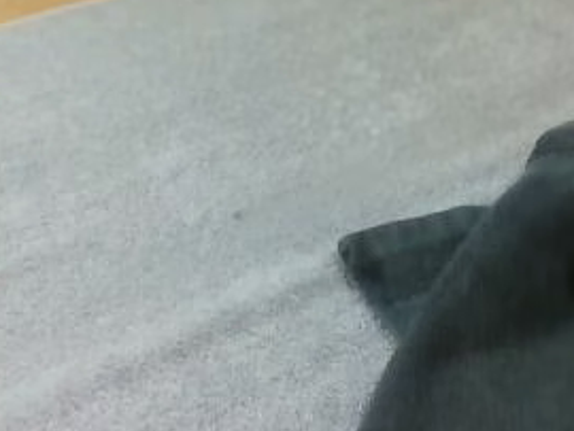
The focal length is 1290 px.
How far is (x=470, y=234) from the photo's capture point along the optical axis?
1.974 feet

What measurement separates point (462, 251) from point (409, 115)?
126 mm

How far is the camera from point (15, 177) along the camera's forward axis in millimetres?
636

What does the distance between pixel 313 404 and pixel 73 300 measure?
11.8 cm

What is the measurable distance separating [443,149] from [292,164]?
0.265ft

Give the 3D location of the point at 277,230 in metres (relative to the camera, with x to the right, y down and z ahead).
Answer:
(-0.004, 0.007, 0.611)

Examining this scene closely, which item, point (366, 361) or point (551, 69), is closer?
point (366, 361)

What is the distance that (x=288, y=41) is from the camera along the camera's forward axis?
29.51 inches

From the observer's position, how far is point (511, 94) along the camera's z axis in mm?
716

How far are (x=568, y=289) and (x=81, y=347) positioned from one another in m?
0.21

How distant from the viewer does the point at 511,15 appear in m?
0.79

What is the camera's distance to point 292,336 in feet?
1.81

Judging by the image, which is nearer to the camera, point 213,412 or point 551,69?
point 213,412

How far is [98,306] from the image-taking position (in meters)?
0.56

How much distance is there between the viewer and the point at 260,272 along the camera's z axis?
586 mm

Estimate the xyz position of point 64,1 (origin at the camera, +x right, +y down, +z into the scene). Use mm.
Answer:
(-129, -126, 769)

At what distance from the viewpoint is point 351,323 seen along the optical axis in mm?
560

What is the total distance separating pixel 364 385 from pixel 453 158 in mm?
173

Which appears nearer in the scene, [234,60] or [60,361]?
[60,361]

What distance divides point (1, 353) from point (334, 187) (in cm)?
18.3

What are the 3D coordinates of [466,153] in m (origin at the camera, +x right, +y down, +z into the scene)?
(0.093, -0.032, 0.667)
